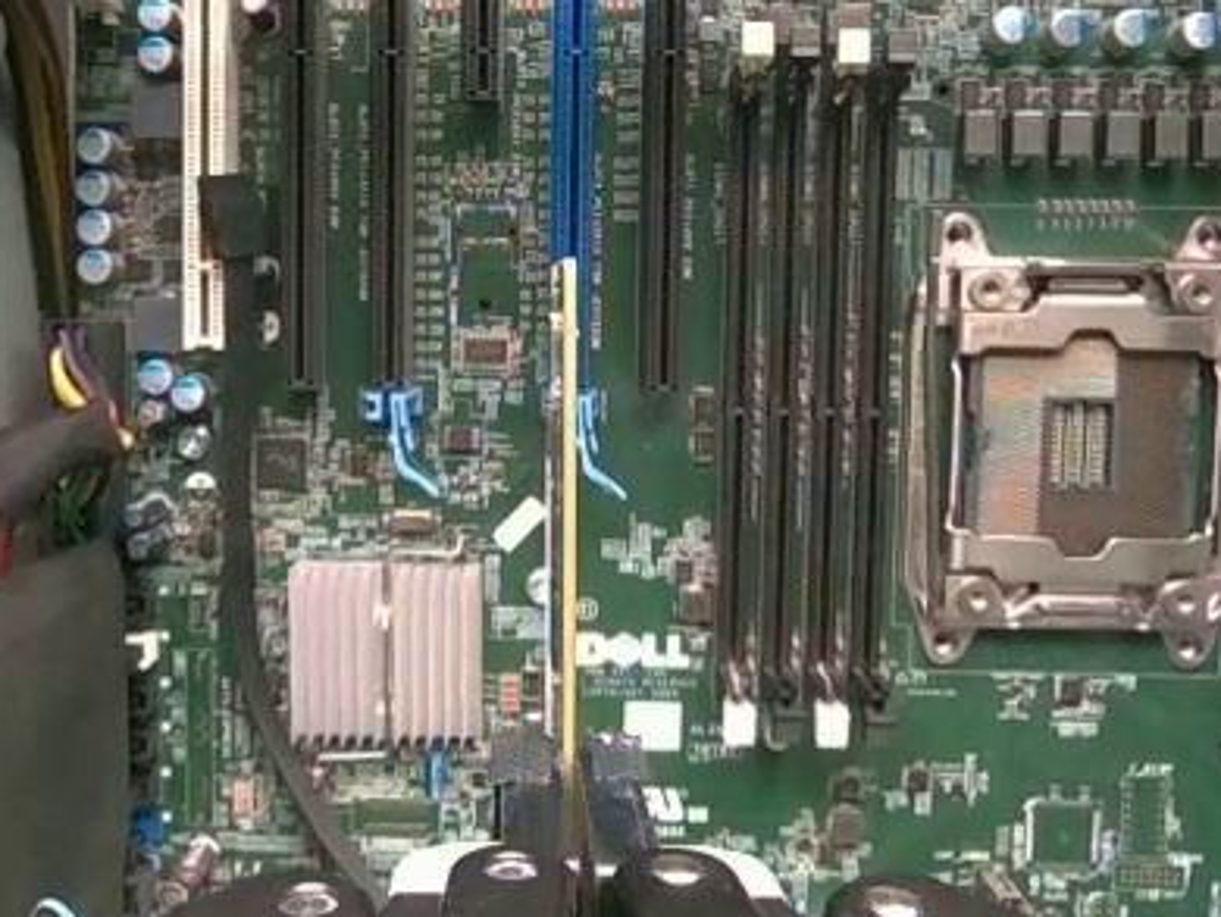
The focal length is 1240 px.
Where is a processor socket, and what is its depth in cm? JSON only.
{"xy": [1075, 445], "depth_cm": 28.1}
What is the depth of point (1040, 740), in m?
0.288
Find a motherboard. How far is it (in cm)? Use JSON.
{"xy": [1053, 830], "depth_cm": 28.9}
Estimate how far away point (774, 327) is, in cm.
28.2
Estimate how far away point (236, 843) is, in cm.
29.9
